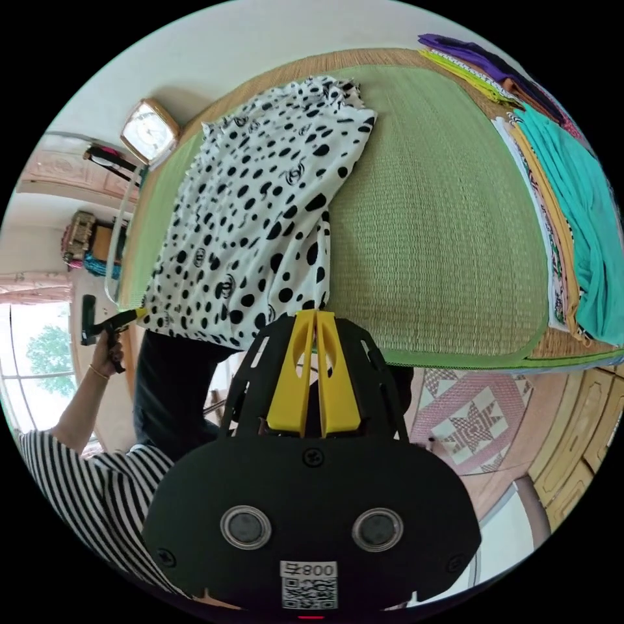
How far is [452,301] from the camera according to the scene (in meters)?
0.151

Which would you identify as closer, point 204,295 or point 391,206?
point 391,206

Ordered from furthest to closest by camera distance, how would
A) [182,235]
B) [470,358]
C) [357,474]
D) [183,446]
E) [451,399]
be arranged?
1. [451,399]
2. [182,235]
3. [183,446]
4. [470,358]
5. [357,474]

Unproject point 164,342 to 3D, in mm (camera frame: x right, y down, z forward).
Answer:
(-347, 59, 348)

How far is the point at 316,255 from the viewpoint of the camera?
0.188 meters

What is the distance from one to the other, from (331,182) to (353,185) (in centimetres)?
2.8

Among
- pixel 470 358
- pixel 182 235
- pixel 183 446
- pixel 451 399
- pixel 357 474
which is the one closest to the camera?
pixel 357 474

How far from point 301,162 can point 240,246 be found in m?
0.150

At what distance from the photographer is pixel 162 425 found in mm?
266

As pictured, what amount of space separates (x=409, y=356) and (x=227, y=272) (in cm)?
25.8

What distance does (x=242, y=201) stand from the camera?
24.7cm

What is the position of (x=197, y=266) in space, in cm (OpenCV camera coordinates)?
(-20.4, -9.2, 28.5)

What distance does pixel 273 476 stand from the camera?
0.039 m

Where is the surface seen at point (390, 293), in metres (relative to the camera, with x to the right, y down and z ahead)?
(0.081, -0.024, 0.174)

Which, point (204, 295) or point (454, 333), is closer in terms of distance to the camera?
point (454, 333)

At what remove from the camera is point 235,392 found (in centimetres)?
6.9

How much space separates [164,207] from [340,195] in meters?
0.582

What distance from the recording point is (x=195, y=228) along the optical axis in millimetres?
299

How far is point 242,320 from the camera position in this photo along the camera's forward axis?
22.9 cm

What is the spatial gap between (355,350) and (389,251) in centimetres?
13.6

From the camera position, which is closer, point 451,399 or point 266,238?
point 266,238

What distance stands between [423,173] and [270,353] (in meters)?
0.257

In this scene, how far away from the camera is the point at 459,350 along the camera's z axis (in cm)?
14.6
